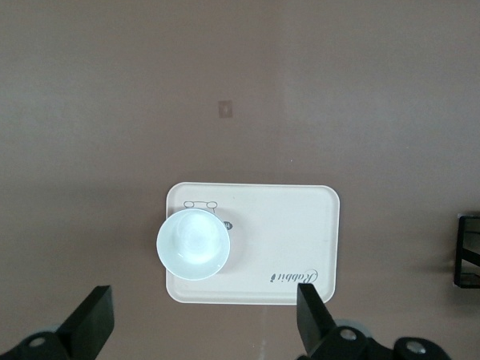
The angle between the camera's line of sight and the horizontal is 83 deg.
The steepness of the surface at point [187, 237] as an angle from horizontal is 3 deg.
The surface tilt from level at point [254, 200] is 0 deg.
